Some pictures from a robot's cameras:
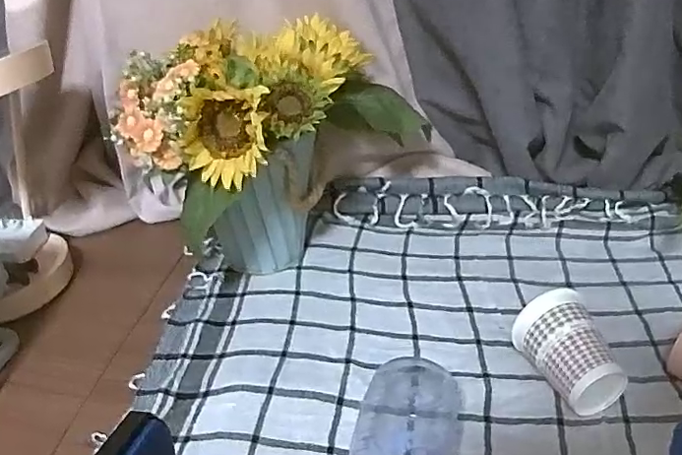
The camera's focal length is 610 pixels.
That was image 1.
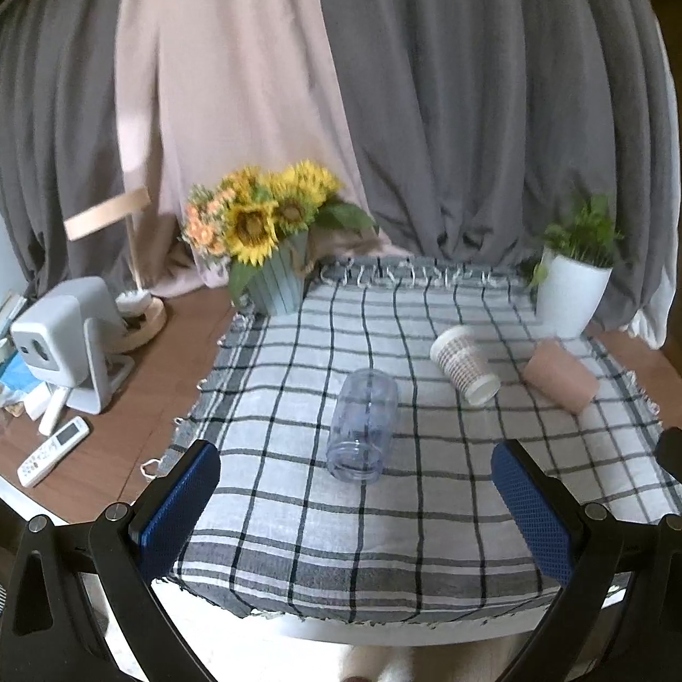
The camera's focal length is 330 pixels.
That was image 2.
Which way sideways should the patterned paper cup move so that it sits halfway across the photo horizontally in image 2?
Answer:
left
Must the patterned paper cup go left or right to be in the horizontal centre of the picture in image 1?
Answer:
left
